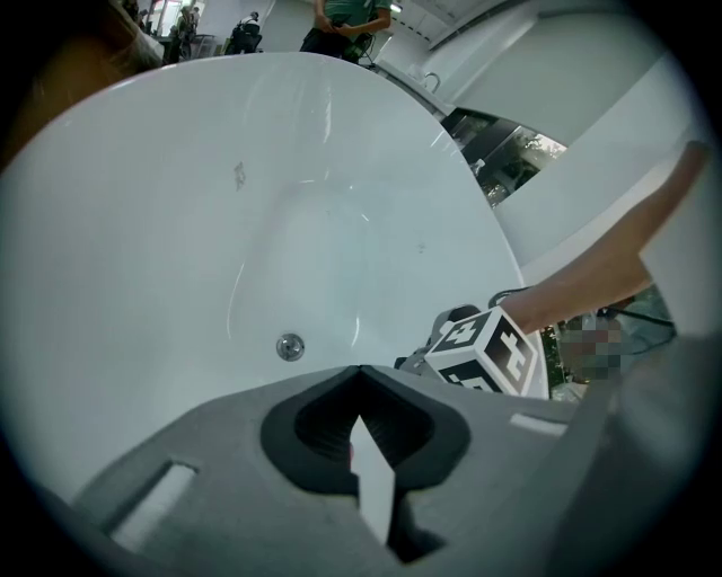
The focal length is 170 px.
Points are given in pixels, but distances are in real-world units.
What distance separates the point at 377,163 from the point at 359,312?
2.025 ft

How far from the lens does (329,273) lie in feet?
1.72

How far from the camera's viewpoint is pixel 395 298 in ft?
1.56

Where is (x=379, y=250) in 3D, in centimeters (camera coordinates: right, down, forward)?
(6.2, -12.3, 58.6)

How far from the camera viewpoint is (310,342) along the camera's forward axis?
41.8 centimetres

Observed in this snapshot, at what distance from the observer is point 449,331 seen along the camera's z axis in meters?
0.17

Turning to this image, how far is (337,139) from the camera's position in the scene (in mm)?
570

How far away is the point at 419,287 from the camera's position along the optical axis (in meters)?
0.45

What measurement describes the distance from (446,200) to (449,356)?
0.48 m

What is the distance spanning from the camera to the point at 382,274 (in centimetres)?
53.2

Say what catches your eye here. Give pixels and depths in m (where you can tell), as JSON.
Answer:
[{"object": "person", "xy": [345, 14]}, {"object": "drain", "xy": [291, 347], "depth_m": 0.393}]

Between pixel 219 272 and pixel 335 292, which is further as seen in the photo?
pixel 335 292

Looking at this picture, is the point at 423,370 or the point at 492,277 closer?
the point at 423,370

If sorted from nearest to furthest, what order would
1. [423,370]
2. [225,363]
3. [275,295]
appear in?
[423,370] < [225,363] < [275,295]

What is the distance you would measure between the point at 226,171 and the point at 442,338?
0.47 meters

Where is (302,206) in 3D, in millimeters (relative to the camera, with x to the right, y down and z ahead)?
(-219, -295, 581)

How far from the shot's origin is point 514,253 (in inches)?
12.49

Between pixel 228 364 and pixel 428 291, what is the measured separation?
1.656 ft
